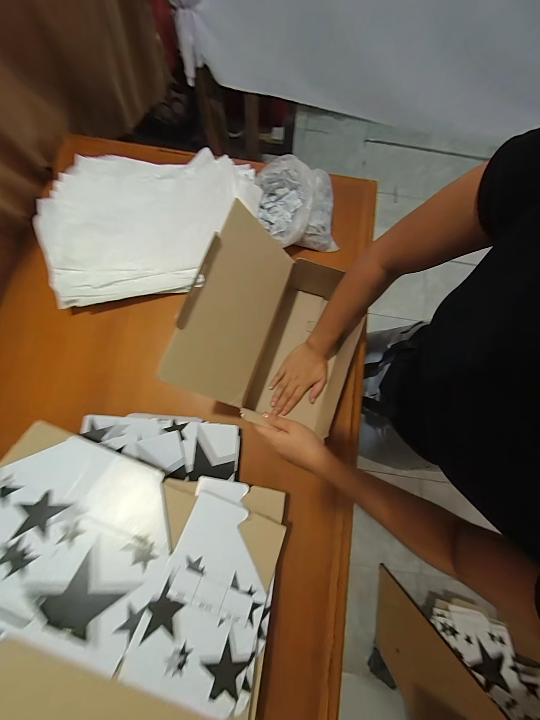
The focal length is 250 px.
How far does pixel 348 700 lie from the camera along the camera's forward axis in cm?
77.2

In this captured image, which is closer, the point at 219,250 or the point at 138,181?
the point at 219,250

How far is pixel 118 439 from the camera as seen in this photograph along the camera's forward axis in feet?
1.448

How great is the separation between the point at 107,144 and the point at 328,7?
53.5 centimetres

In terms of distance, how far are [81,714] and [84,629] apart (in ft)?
0.516

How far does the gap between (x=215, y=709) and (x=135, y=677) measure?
0.097 metres

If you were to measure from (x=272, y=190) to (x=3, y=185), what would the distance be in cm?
51.6

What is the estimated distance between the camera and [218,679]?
29.4 centimetres

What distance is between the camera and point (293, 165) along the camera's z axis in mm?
497

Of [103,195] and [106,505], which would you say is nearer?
[106,505]

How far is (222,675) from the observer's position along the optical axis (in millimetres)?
296

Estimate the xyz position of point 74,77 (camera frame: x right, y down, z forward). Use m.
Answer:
(-0.433, -0.625, 0.550)

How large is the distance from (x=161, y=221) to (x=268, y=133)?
40.10 inches

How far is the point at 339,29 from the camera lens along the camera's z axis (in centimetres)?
51.6

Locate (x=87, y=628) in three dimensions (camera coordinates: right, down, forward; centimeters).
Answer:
(-21.3, 31.3, 29.0)

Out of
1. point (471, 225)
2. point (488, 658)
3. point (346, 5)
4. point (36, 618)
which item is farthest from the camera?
point (488, 658)

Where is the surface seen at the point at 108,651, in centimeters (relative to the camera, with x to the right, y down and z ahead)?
(-18.4, 33.2, 28.3)

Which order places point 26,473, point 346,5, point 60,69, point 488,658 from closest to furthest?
point 26,473 < point 346,5 < point 60,69 < point 488,658

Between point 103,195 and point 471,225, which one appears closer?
point 471,225

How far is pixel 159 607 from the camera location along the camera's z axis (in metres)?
0.308

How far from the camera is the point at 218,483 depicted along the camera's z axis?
397 mm

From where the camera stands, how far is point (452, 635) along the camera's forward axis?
81.4cm

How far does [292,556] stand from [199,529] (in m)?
0.183
